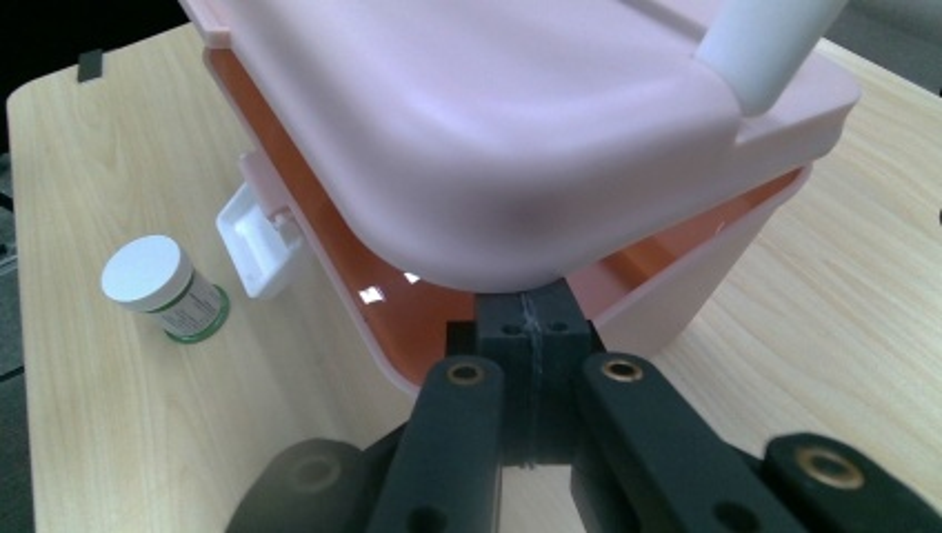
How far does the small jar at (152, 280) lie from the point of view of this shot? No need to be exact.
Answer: 24 cm from the camera.
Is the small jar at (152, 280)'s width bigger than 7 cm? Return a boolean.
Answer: False
